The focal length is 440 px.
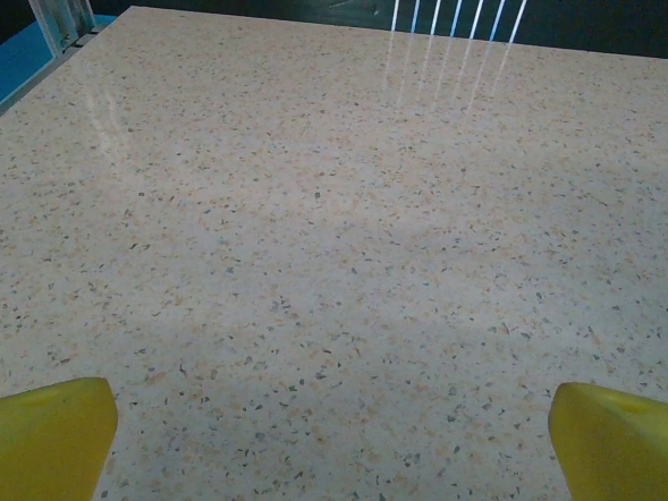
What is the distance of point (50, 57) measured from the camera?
15.61 inches

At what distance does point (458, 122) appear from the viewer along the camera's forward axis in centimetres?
31.3

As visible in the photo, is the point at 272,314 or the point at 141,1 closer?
the point at 272,314

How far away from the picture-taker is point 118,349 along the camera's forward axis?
182 millimetres

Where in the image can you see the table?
[324,200]

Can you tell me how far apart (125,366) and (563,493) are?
0.171 m

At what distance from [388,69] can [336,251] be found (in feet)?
0.677

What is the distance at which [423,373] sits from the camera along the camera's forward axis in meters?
0.183

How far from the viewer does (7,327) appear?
0.185 metres

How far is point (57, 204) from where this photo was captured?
236 mm

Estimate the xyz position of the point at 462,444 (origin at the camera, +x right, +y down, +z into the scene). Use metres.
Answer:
(0.048, 0.072, 0.165)

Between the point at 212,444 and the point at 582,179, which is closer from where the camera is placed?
the point at 212,444

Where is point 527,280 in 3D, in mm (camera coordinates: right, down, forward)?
(96, 15, 220)

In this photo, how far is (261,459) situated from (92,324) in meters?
0.095

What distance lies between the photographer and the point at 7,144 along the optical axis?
26.8 centimetres

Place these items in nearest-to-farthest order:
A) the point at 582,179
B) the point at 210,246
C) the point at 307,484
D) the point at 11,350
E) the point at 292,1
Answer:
1. the point at 307,484
2. the point at 11,350
3. the point at 210,246
4. the point at 582,179
5. the point at 292,1

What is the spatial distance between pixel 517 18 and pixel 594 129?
5.84 inches

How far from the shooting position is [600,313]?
8.24 inches
